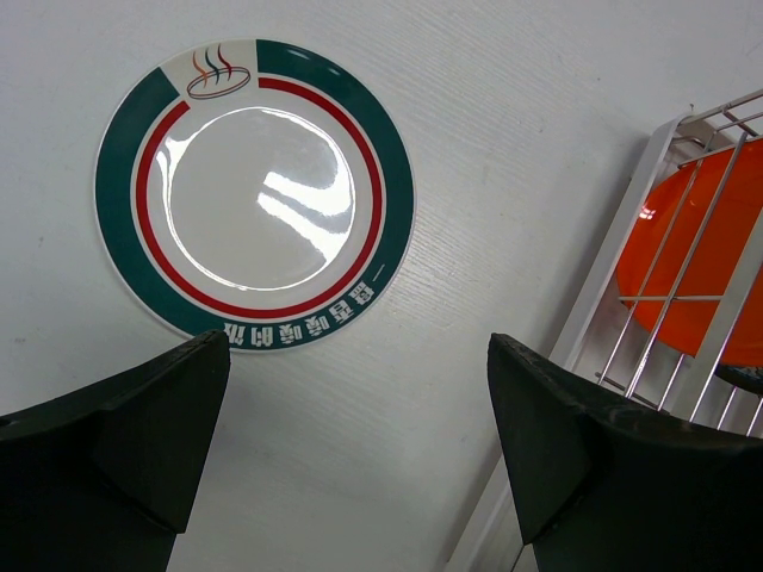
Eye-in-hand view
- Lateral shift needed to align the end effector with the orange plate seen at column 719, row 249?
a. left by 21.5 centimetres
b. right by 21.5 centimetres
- b.
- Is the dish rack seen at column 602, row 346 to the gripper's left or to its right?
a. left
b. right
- b.
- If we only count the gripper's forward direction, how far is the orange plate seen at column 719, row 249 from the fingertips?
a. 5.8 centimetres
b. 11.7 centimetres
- b.
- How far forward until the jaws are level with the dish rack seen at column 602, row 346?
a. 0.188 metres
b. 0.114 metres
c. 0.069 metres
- b.
